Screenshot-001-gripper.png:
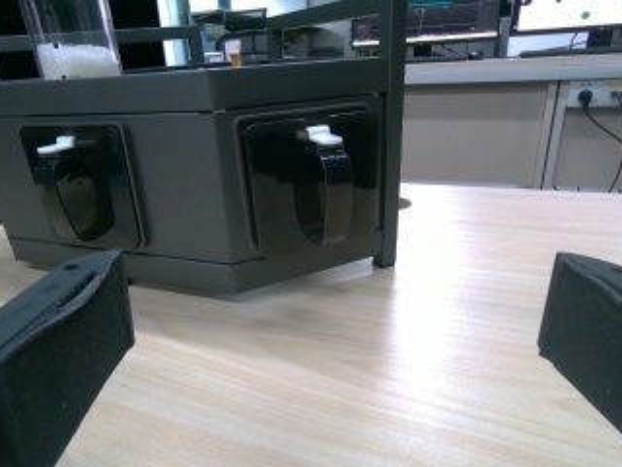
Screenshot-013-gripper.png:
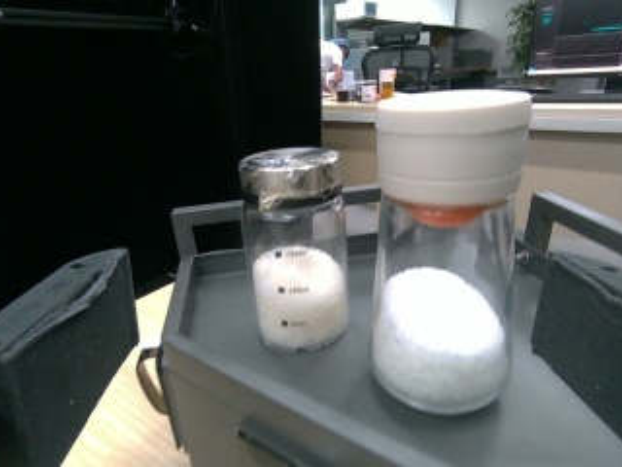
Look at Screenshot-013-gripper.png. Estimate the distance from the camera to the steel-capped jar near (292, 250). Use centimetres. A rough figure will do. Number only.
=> 22
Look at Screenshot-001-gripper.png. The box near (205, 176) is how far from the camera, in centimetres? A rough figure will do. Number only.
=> 18
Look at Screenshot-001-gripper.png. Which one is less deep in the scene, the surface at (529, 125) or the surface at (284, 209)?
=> surface at (284, 209)
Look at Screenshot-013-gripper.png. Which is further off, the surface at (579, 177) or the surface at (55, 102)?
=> surface at (579, 177)
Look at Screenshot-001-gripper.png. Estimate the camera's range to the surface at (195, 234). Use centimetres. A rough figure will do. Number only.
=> 19
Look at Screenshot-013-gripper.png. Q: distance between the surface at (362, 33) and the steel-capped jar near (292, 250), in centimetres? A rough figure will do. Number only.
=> 488
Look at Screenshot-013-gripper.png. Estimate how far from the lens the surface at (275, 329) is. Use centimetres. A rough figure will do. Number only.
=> 24
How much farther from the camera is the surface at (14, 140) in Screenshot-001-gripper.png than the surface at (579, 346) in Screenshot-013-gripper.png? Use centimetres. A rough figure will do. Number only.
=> 13
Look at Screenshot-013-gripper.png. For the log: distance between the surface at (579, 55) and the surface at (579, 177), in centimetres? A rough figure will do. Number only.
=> 51
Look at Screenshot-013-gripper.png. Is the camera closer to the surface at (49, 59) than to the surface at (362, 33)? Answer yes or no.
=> yes
